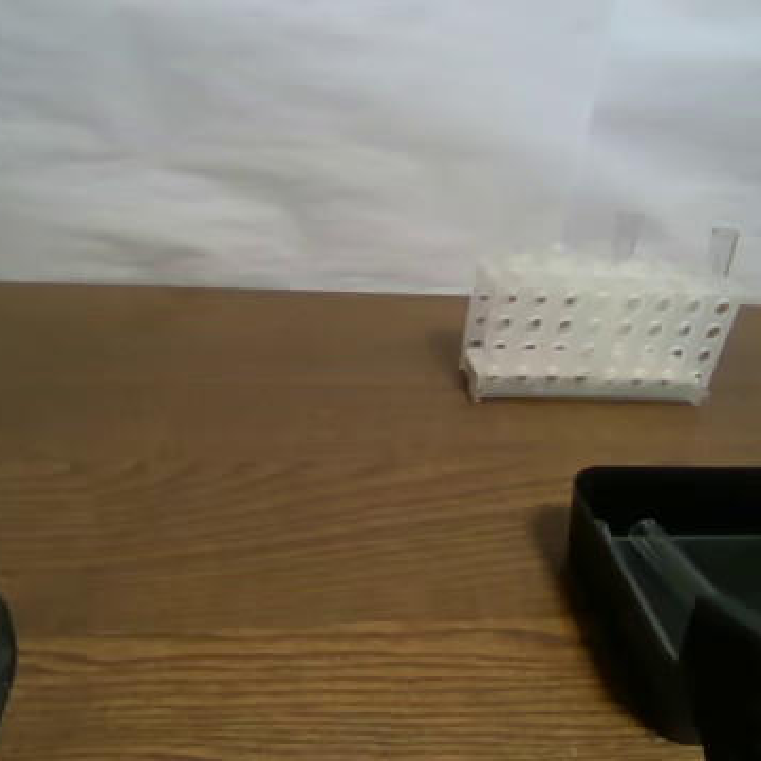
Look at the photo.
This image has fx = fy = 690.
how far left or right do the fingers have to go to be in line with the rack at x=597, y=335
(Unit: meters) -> Roughly 0.165 meters right for the rack at x=597, y=335.
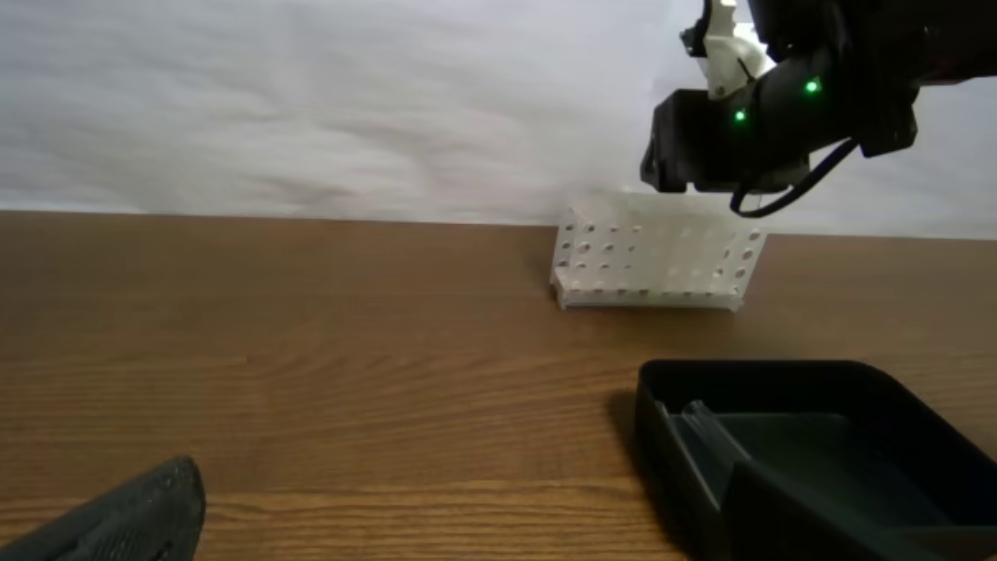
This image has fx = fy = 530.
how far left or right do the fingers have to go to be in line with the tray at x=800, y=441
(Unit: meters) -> Roughly 0.226 meters right for the tray at x=800, y=441.
